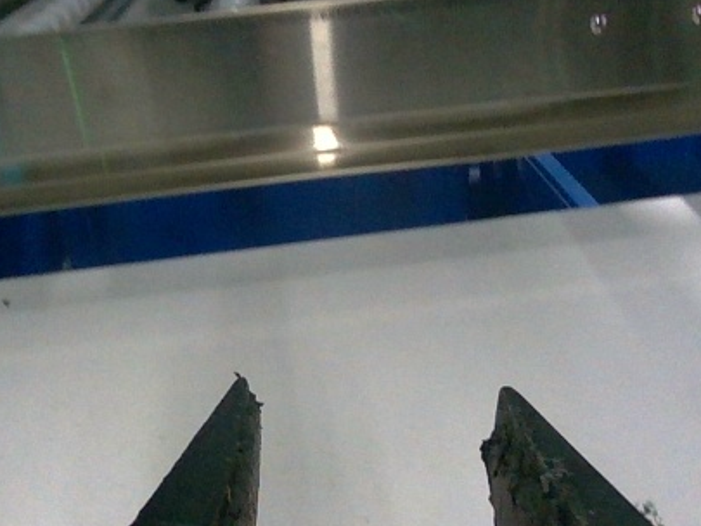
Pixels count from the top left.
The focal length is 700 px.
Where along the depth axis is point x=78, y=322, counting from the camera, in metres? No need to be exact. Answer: 0.44
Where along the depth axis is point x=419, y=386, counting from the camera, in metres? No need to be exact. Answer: 0.39
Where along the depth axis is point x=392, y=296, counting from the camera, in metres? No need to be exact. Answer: 0.45
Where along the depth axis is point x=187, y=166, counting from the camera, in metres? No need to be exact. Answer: 0.40
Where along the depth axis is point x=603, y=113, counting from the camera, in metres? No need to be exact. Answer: 0.43
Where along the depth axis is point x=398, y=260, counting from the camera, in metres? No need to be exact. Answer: 0.47
